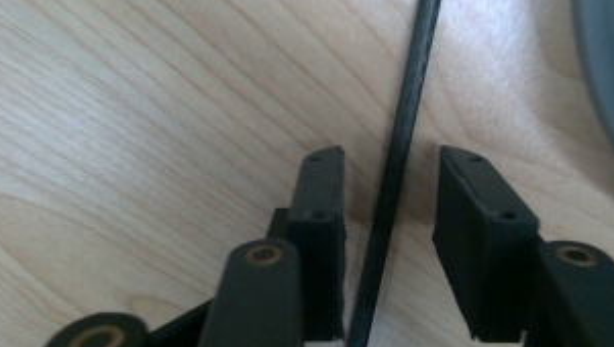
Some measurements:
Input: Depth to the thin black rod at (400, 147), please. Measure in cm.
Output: Looking through the camera, the thin black rod at (400, 147) is about 10.9cm away.
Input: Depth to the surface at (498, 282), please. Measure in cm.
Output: Looking through the camera, the surface at (498, 282) is about 7.0cm away.
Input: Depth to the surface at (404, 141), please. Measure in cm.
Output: Looking through the camera, the surface at (404, 141) is about 10.8cm away.
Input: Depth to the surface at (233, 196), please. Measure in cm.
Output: Looking through the camera, the surface at (233, 196) is about 11.9cm away.
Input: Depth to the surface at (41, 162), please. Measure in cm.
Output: Looking through the camera, the surface at (41, 162) is about 12.4cm away.
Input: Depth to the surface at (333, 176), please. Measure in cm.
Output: Looking through the camera, the surface at (333, 176) is about 8.2cm away.
